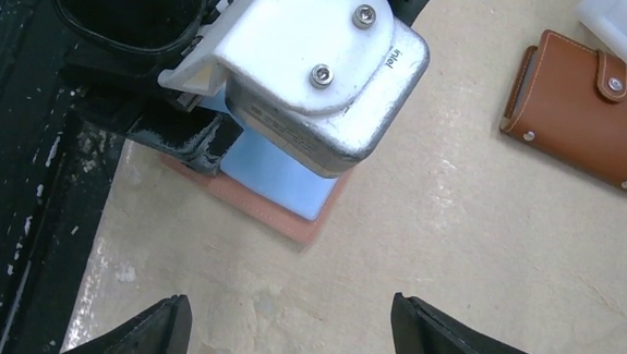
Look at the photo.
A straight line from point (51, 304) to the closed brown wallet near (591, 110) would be 34.9 cm long.
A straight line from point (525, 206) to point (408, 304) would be 21.1 cm long.
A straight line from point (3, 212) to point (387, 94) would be 24.3 cm long.
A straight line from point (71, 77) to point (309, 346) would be 18.5 cm long.
